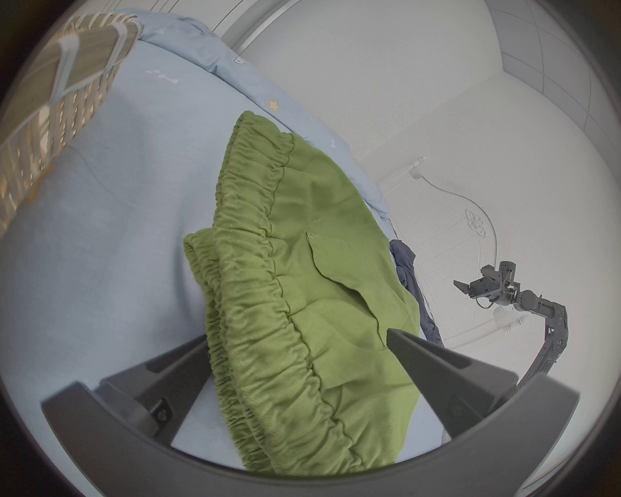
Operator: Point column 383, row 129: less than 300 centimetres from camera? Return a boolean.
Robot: True
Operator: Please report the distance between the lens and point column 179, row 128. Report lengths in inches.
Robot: I'd estimate 4.3 inches.
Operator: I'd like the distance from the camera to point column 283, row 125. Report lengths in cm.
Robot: That's 38.6 centimetres.
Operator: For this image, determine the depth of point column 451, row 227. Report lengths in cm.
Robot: It's 94.2 centimetres away.
